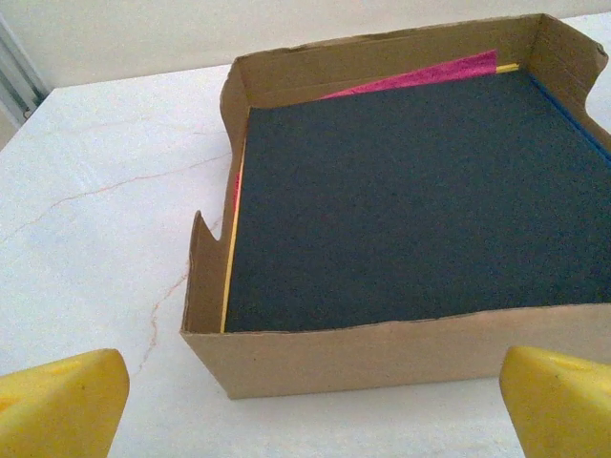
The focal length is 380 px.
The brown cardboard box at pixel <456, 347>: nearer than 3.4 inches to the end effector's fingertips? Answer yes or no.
Yes.

